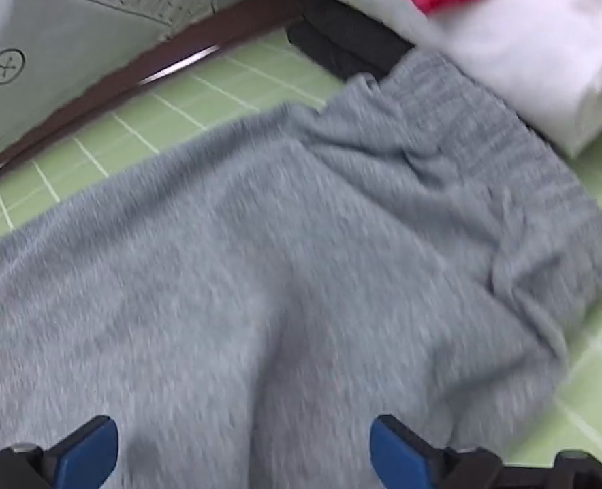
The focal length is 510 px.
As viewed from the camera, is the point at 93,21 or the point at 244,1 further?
the point at 244,1

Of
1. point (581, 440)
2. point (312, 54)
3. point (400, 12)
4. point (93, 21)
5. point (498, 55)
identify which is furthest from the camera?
point (312, 54)

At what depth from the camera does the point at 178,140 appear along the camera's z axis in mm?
348

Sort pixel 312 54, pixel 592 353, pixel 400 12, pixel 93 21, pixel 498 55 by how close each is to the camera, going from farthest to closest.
pixel 312 54 → pixel 93 21 → pixel 400 12 → pixel 498 55 → pixel 592 353

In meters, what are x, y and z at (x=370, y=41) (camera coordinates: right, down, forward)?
(0.050, -0.143, 0.334)

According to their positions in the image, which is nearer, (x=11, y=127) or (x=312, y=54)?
(x=11, y=127)

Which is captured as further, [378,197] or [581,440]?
[378,197]

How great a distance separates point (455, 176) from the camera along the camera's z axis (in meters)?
0.23

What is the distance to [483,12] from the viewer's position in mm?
240

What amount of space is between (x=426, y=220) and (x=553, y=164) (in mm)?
72

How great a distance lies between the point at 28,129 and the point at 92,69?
0.222 feet

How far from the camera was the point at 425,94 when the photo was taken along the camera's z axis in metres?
0.26

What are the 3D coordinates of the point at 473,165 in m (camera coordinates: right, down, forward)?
(0.083, -0.039, 0.232)

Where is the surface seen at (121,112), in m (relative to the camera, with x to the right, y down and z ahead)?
(-0.145, -0.112, 0.389)

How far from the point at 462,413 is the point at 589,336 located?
0.271 feet

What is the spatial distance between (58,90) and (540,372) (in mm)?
357

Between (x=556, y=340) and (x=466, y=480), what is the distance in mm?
121

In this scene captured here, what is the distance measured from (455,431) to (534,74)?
17.3 cm

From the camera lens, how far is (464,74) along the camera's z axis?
26.6 cm

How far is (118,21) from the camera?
1.105 ft

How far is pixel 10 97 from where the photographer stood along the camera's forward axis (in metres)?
0.31

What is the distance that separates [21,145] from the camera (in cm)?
35.4

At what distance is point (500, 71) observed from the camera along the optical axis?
241mm
